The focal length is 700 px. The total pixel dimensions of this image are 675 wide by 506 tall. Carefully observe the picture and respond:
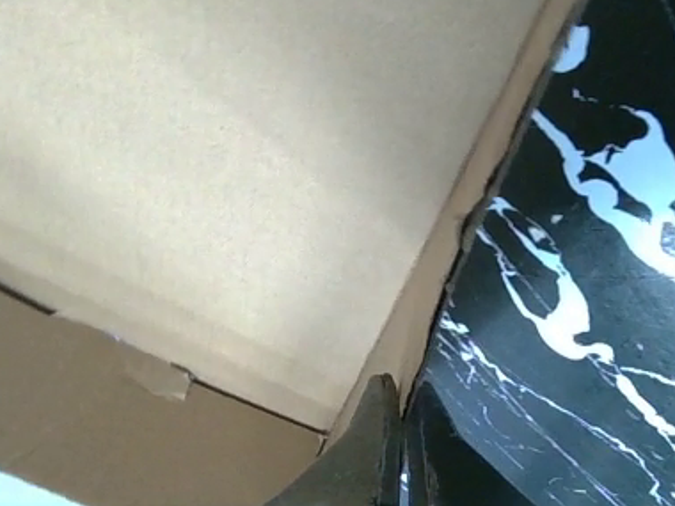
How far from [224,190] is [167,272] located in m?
0.05

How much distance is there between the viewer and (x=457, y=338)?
0.19 metres

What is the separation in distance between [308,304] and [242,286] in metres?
0.02

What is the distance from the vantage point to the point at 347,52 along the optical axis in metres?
0.15

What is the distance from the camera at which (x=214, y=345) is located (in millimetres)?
256

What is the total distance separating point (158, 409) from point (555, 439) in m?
0.15

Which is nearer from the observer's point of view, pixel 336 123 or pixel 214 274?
pixel 336 123

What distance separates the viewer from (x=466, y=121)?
14.4 centimetres

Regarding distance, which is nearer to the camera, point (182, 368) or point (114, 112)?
point (114, 112)

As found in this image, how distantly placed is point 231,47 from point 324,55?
0.073 feet

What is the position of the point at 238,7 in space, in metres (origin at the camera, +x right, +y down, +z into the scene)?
(-0.020, -0.050, 0.150)

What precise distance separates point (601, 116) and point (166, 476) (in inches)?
7.89

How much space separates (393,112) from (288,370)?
0.12 meters

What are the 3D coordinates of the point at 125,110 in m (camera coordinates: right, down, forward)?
(-0.054, -0.036, 0.189)

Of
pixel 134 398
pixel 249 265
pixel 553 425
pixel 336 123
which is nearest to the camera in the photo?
pixel 336 123

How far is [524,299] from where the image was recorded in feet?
0.53

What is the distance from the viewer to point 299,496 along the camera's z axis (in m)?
0.09

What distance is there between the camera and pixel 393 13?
13.5 centimetres

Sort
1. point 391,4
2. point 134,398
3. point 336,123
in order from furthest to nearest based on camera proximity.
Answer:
point 134,398
point 336,123
point 391,4

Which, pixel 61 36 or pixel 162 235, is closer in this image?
pixel 61 36

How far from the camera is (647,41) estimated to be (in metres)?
0.11

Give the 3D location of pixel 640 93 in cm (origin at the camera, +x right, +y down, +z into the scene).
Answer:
(5.1, -2.7, 11.3)

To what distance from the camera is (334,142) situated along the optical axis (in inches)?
6.49
